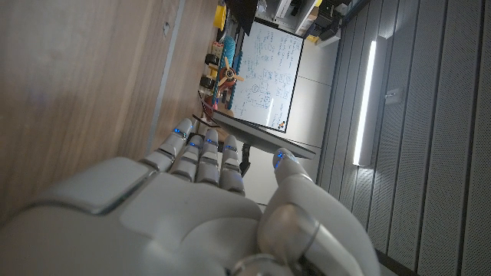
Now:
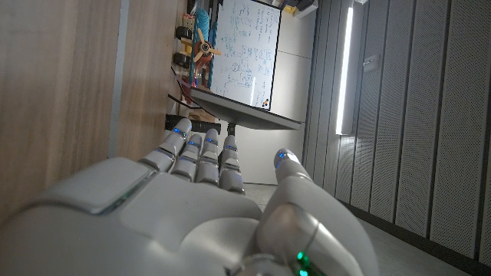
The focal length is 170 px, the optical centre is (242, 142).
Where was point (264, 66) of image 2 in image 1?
[283, 89]
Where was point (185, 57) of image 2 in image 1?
[210, 80]
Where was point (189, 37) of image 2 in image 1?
[216, 64]
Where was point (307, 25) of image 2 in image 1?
[328, 54]
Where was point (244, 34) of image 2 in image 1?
[266, 59]
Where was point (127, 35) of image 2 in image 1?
[170, 67]
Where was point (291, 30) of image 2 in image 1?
[312, 57]
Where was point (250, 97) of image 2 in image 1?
[267, 118]
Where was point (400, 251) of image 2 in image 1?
out of view
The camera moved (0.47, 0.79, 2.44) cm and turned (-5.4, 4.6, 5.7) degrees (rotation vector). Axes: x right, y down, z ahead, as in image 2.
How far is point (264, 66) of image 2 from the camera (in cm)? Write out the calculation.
In image 1: (283, 89)
Lens distortion: small, but non-square pixels can throw off triangulation
Depth ≈ 205.7 cm
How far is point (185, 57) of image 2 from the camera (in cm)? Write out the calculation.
In image 1: (210, 80)
Lens distortion: small, but non-square pixels can throw off triangulation
Depth ≈ 65.2 cm
